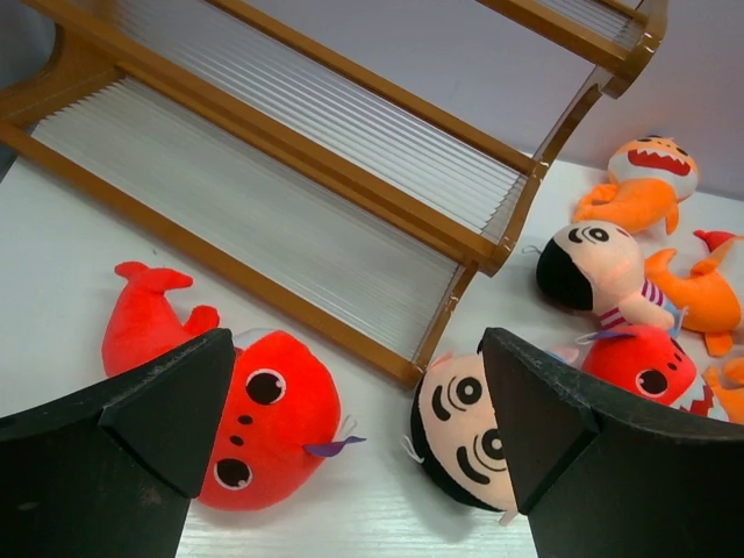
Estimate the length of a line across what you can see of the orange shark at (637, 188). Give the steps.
Real size ≈ 11.0 cm
Endpoints: (608, 173), (678, 209)
Size in pixels = √((678 - 608)² + (209 - 173)²) = 79 px
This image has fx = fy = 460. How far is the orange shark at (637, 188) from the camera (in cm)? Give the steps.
Depth = focal length · real size / size in pixels = 460 · 11.0 / 79 = 64.1 cm
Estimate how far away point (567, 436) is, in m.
0.085
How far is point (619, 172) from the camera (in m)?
0.670
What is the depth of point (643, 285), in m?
0.477
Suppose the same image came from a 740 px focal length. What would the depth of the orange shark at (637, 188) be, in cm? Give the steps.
Depth = focal length · real size / size in pixels = 740 · 11.0 / 79 = 103.0 cm
